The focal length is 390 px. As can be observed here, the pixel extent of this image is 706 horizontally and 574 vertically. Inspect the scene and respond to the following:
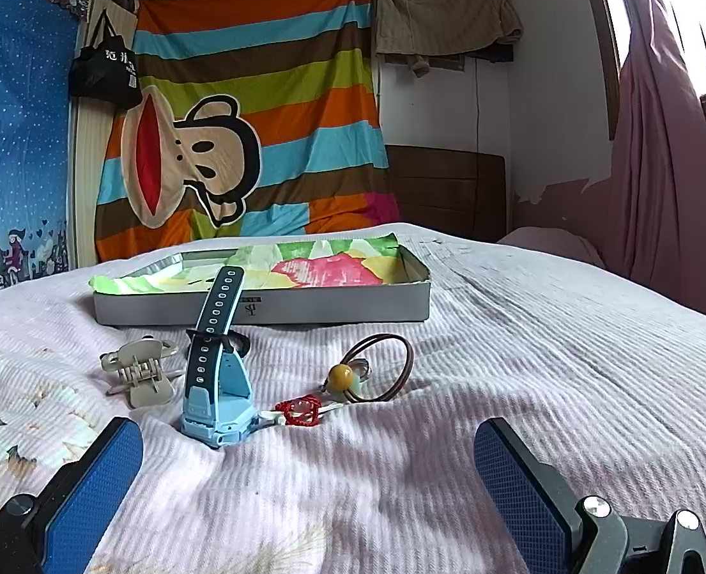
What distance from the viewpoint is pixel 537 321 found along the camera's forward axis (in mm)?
290

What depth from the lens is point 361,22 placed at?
1.75m

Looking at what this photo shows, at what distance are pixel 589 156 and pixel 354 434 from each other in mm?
1408

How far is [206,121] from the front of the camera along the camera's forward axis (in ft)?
5.47

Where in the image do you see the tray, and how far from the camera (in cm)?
(264, 307), 34.3 cm

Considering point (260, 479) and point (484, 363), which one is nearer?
point (260, 479)

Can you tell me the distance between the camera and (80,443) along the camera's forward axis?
0.17 m

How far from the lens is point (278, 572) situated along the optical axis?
12.7 cm

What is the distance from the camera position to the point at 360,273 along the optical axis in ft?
1.70

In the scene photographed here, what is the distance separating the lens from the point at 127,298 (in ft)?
1.12

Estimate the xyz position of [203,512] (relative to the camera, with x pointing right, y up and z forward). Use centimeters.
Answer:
(-6.6, -10.3, 14.9)

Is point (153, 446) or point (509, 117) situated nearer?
point (153, 446)

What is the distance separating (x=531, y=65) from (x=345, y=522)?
202.4 cm

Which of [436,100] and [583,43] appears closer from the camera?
[583,43]

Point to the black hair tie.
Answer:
(241, 343)

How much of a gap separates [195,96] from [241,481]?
194.4cm

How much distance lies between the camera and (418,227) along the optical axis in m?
0.78

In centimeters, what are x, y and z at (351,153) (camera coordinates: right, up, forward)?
(0.4, 60.8, 172.9)

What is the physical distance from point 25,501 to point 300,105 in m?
1.92
